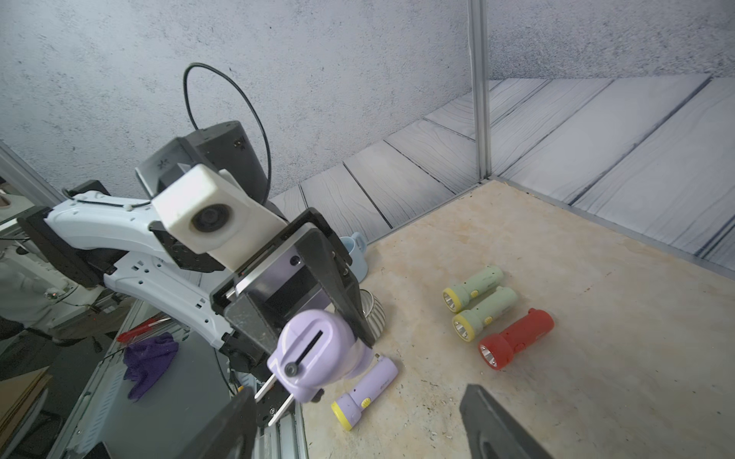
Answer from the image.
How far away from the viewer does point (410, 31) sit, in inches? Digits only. 23.5
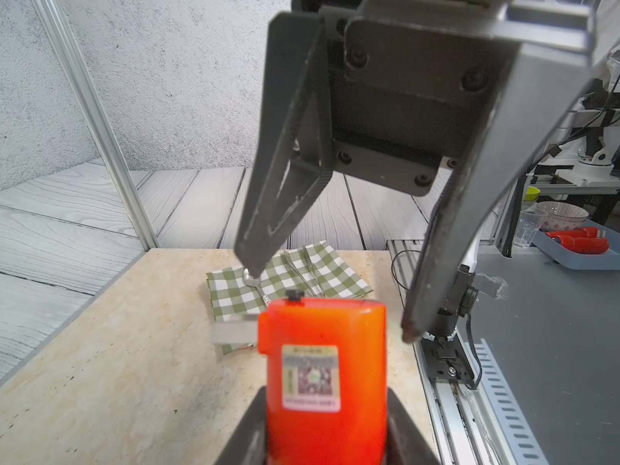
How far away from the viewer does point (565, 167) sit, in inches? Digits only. 38.7
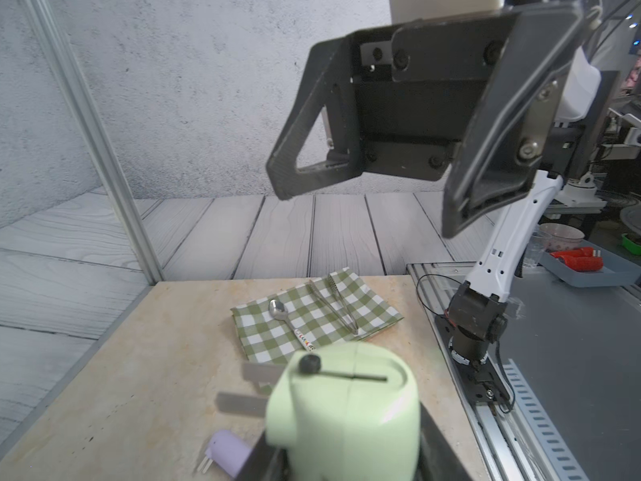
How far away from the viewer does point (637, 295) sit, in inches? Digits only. 23.3
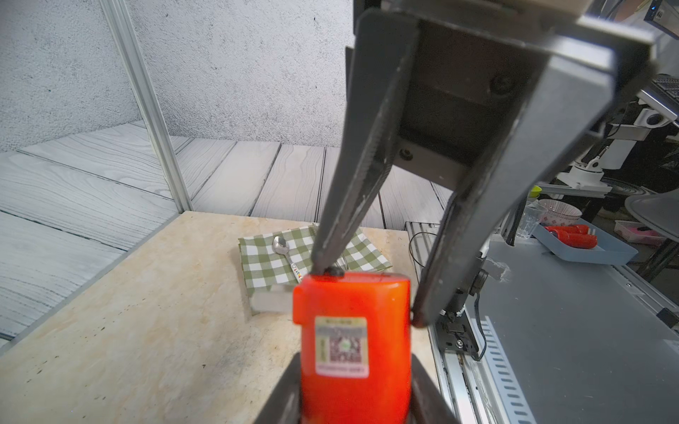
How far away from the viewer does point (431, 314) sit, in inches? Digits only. 3.0
